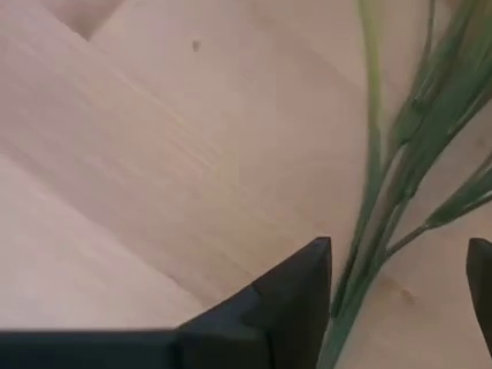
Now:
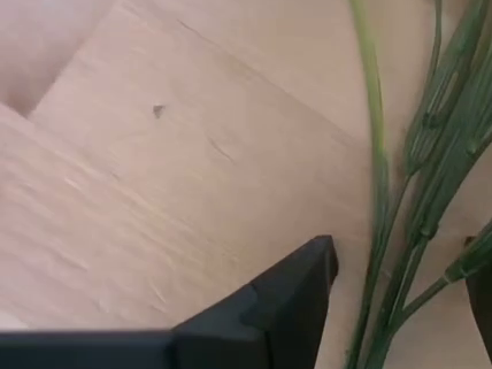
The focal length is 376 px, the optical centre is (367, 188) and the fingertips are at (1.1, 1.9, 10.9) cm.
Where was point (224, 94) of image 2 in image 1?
[251, 40]
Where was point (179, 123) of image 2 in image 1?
[214, 57]
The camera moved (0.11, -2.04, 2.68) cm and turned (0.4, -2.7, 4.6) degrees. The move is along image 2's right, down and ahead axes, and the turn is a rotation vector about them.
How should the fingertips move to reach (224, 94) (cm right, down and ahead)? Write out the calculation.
In image 1: (251, 40)
Lens distortion: small
Corrected for the turn = (251, 40) rotated by (-0.4, 2.7, -4.6) degrees = (259, 54)
Shift in y = 54 − 94 = -40 px
Pixels from centre = 54 − 188 = -134 px
Depth = (focal length × move down − pixels from centre × move ahead) ÷ shift = (376 × (-2.04) − (-134) × 2.68) ÷ (-40) = (-767.04 − (-359.12)) ÷ (-40) = -407.92 ÷ (-40) = 10.2 cm
Right of the camera = (x − centre x) × depth ÷ focal length = (224 − 367) × 10.2 ÷ 376 = -3.9 cm
Down from the camera = (y − centre y) × depth ÷ focal length = (94 − 188) × 10.2 ÷ 376 = -2.5 cm
From the fingertips = (right, down, depth) − fingertips = (-3.9, -2.5, 10.2) − (1.1, 1.9, 10.9) = (-5.0, -4.4, -0.7) cm
Between the fingers? no
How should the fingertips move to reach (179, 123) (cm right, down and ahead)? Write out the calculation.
In image 1: (214, 57)
Lens distortion: small
Corrected for the turn = (214, 57) rotated by (-0.4, 2.7, -4.6) degrees = (225, 74)
Shift in y = 74 − 123 = -49 px
Pixels from centre = 74 − 188 = -114 px
Depth = (focal length × move down − pixels from centre × move ahead) ÷ shift = (376 × (-2.04) − (-114) × 2.68) ÷ (-49) = (-767.04 − (-305.52)) ÷ (-49) = -461.52 ÷ (-49) = 9.4 cm
Right of the camera = (x − centre x) × depth ÷ focal length = (179 − 367) × 9.4 ÷ 376 = -4.7 cm
Down from the camera = (y − centre y) × depth ÷ focal length = (123 − 188) × 9.4 ÷ 376 = -1.6 cm
From the fingertips = (right, down, depth) − fingertips = (-4.7, -1.6, 9.4) − (1.1, 1.9, 10.9) = (-5.8, -3.5, -1.5) cm
Between the fingers? no
